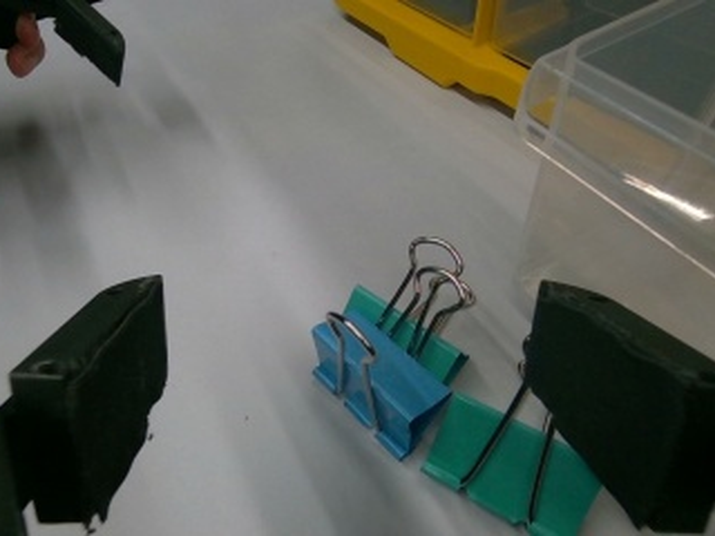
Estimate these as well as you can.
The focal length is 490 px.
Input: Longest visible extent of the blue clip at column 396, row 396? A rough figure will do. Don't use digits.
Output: four centimetres
